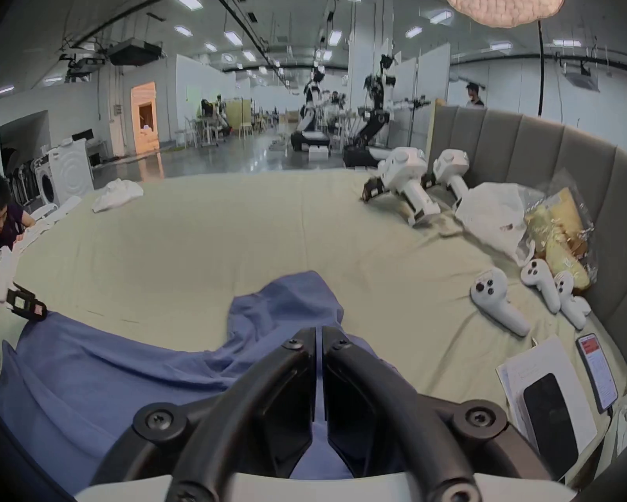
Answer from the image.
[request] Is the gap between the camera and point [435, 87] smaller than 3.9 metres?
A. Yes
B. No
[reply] A.
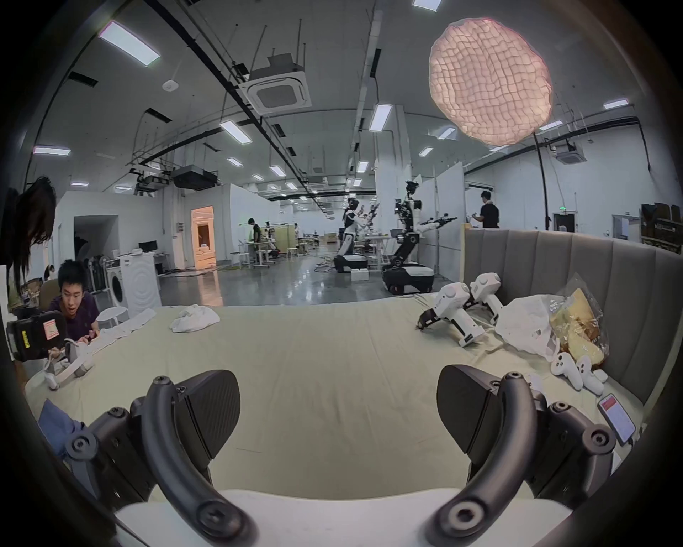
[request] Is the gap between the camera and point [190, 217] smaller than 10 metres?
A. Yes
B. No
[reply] A.
